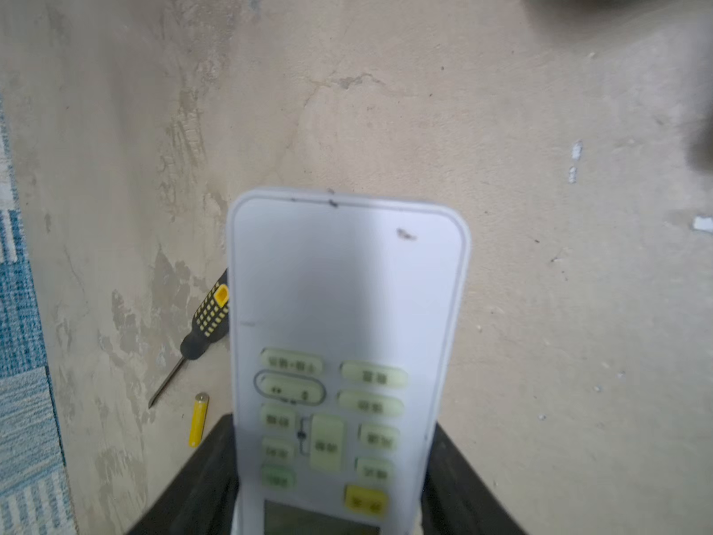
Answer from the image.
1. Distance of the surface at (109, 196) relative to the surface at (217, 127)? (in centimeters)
15.4 cm.
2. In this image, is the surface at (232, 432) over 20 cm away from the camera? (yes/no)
No.
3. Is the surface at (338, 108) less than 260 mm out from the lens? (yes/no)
Yes.
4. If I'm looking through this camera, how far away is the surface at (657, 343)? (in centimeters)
13.9 cm.
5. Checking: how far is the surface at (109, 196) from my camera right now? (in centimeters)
27.0 cm.
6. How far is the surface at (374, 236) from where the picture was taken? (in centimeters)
6.5 cm.
